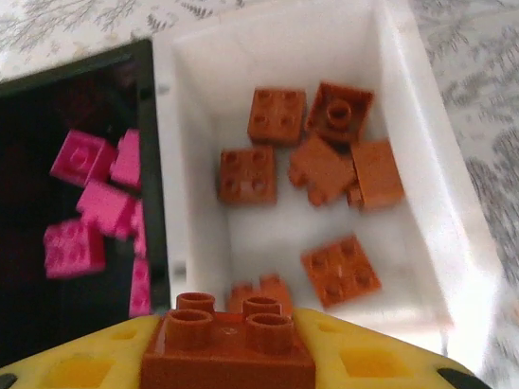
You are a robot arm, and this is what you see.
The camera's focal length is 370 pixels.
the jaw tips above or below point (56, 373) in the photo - Above.
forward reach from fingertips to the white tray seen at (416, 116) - 78 mm.
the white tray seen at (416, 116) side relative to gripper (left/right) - Right.
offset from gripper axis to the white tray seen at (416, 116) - 79 mm right, 36 mm up.
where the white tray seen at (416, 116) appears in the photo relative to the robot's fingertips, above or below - Above.
